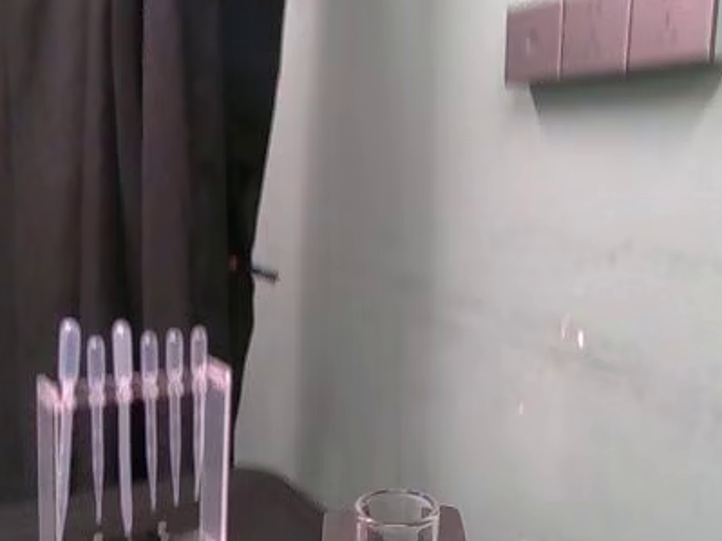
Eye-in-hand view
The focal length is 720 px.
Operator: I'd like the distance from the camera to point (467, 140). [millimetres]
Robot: Maybe 963 millimetres.
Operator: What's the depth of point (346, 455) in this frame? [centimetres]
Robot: The depth is 128.3 centimetres.
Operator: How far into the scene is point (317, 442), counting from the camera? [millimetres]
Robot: Estimated at 1373 millimetres.
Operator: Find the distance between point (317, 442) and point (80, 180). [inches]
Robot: That's roughly 25.8 inches.
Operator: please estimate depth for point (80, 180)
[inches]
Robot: Estimated at 41.9 inches.
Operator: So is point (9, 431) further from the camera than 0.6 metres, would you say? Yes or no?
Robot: yes
